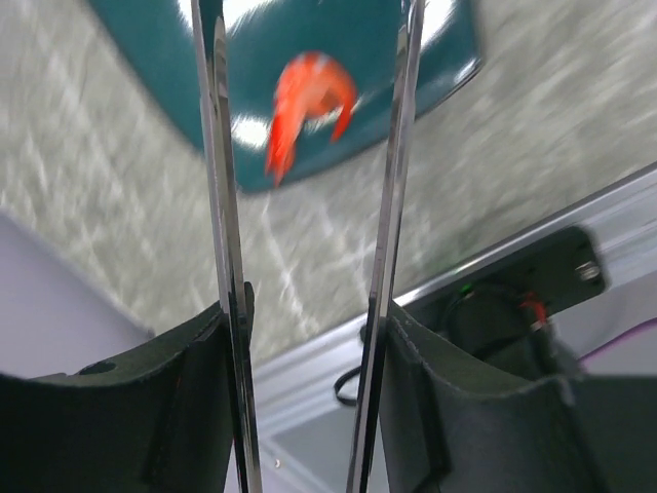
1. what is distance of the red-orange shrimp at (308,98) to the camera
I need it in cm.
23.5 cm.
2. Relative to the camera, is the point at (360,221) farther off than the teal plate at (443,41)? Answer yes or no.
Yes.
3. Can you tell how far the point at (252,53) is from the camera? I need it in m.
0.227 m.
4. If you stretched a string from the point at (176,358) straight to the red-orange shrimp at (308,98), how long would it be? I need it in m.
0.191 m.
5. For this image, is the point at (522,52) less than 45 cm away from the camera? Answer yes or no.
Yes.
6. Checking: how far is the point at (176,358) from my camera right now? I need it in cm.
8.0 cm.
